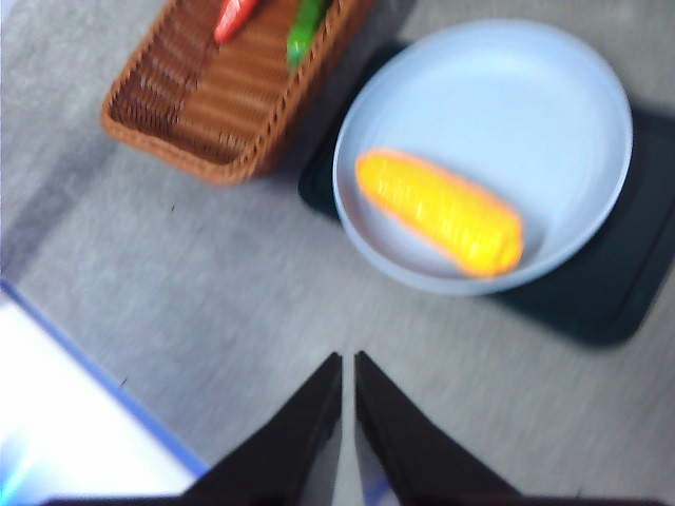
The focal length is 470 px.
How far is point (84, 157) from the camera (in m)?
0.53
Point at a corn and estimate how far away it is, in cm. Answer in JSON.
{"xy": [440, 210], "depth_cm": 30.4}
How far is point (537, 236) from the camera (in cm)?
31.6
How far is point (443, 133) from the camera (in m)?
0.37
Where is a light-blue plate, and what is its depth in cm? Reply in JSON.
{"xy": [506, 95], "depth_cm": 36.3}
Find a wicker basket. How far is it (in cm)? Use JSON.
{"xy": [200, 105], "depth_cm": 47.6}
